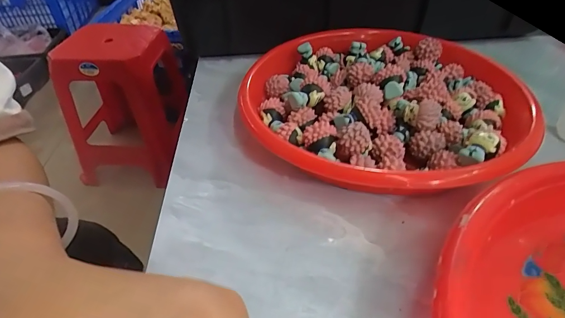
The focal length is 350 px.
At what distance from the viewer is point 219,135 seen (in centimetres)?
25.4

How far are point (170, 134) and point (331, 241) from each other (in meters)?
1.169

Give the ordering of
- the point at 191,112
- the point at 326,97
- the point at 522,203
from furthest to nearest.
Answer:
the point at 191,112
the point at 326,97
the point at 522,203

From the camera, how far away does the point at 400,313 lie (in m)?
0.157

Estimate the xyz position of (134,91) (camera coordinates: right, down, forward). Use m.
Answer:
(-0.485, -0.221, 1.161)

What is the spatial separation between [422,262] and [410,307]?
0.084 ft

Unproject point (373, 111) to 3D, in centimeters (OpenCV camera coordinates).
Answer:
(5.6, -3.0, 22.0)

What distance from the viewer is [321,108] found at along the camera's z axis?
245 mm

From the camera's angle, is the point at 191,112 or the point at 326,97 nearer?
the point at 326,97

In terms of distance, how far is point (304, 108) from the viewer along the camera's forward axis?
0.776 feet

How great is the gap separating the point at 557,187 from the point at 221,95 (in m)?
0.235

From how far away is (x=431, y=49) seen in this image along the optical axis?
0.293 metres

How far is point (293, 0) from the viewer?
310 mm

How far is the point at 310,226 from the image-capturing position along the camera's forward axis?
193 mm

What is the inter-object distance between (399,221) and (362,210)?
0.021 m

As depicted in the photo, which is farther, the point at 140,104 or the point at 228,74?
the point at 140,104

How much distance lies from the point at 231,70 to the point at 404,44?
0.519 ft

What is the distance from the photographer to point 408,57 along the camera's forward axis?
0.999 ft

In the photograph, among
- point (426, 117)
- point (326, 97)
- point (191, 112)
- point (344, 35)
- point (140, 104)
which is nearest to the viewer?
point (426, 117)

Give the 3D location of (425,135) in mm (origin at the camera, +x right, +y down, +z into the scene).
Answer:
(86, -14, 213)

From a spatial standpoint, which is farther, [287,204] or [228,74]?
[228,74]

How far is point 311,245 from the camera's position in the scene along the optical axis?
18.4 centimetres

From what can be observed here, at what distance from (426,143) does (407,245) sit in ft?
0.212
